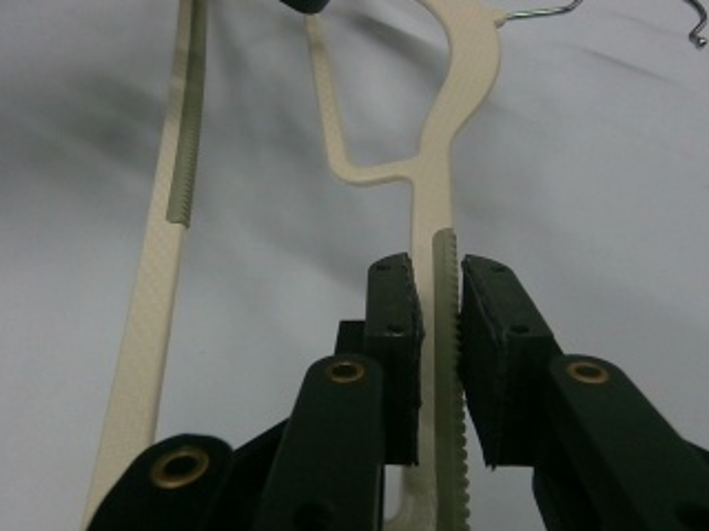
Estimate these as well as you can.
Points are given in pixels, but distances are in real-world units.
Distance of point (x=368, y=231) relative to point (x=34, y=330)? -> 5.3 inches
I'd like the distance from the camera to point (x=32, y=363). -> 7.4 inches
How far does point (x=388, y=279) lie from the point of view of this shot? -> 3.6 inches
